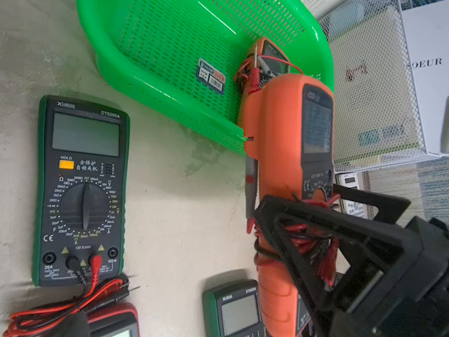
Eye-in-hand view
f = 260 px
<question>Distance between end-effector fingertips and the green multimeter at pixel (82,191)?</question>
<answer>The green multimeter at pixel (82,191) is 20.0 cm away.</answer>
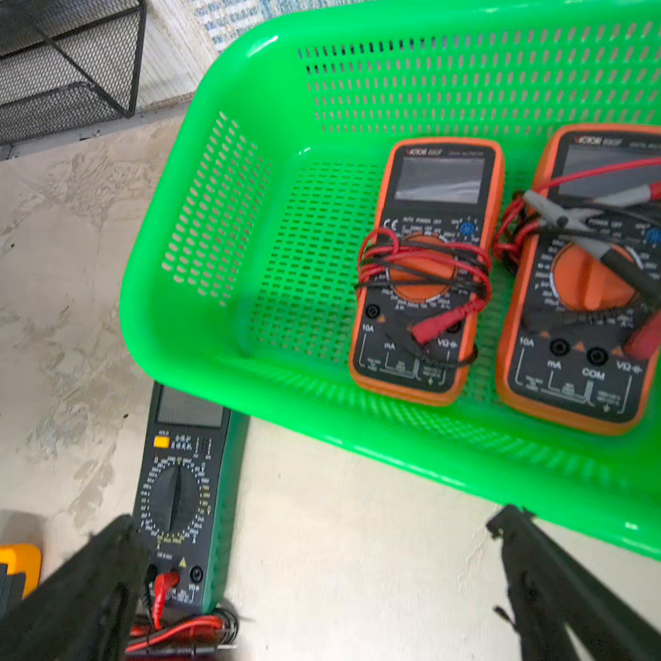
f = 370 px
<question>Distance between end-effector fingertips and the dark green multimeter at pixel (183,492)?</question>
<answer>The dark green multimeter at pixel (183,492) is 22.7 cm away.</answer>
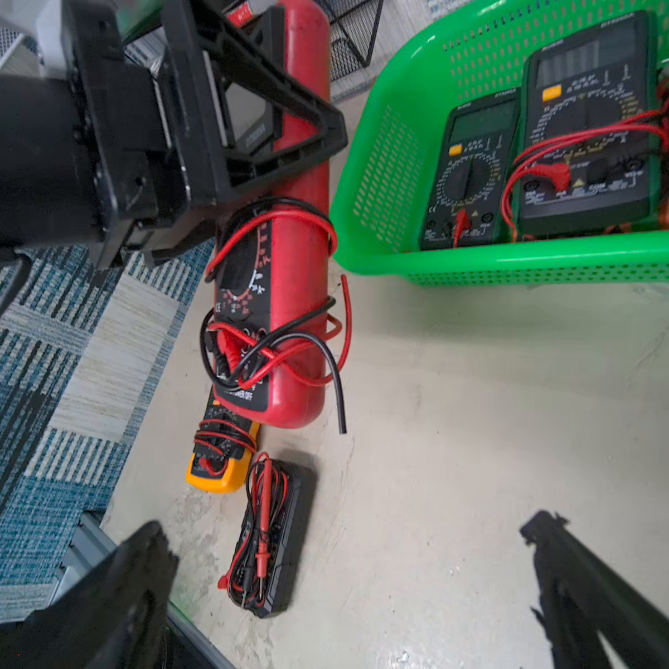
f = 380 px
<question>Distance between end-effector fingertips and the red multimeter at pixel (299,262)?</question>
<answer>The red multimeter at pixel (299,262) is 10.4 cm away.</answer>
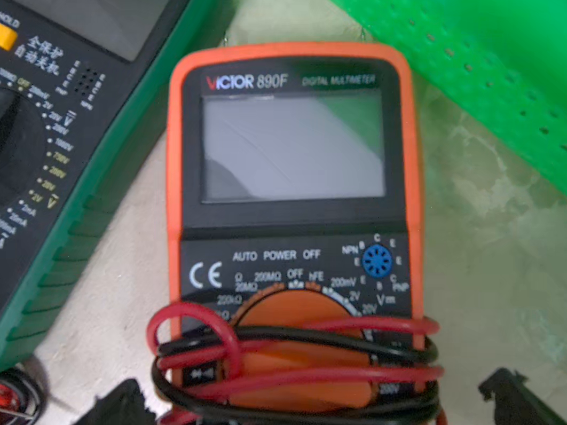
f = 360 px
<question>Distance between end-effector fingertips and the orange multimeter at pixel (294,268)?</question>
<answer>The orange multimeter at pixel (294,268) is 3.4 cm away.</answer>
